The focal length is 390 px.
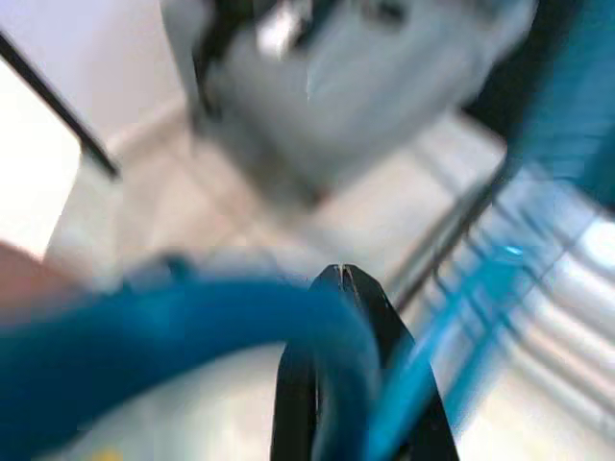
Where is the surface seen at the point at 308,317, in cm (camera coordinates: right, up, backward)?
(0.0, -1.3, -5.7)

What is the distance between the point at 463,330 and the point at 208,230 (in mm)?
854

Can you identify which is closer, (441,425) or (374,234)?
(441,425)

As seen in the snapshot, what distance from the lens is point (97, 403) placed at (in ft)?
0.164

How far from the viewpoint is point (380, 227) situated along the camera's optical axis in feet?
3.049

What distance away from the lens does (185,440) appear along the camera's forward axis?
755 mm

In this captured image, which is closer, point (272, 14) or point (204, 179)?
point (272, 14)

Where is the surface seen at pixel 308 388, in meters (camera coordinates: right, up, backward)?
(0.000, -0.030, -0.073)

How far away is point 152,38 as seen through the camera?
828 mm

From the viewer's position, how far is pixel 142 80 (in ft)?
2.880

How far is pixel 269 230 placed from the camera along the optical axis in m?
0.916

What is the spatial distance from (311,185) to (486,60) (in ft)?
1.288

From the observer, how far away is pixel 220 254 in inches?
34.92

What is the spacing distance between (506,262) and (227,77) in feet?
2.293

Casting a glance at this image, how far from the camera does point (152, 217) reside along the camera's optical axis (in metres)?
0.913

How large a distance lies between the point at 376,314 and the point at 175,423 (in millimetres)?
823

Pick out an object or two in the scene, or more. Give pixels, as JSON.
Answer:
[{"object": "blue hanger", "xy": [192, 327]}]

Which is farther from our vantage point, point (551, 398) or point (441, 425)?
point (551, 398)
